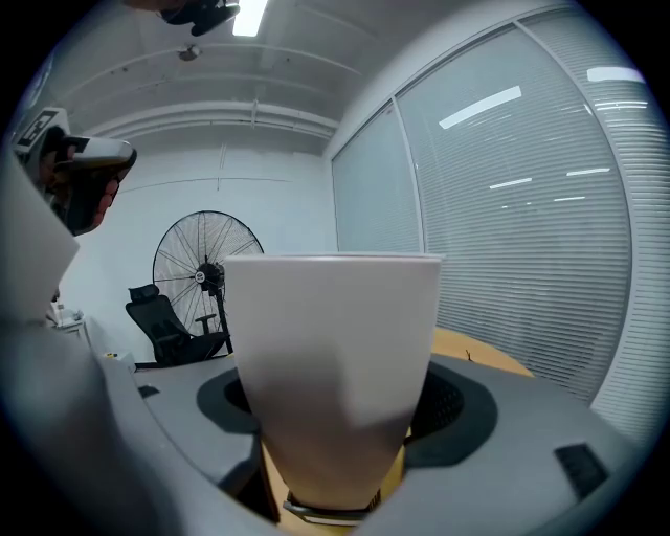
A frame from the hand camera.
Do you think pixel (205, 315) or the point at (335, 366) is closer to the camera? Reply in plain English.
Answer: Should be the point at (335, 366).
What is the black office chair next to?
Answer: The black office chair is next to a large fan.
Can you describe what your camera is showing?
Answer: A white tapered container fills the middle of a fisheye view of a white-walled room, with grey gripper parts around it and a black office chair, a big fan and windows with blinds behind.
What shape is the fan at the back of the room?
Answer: Round, like a disc.
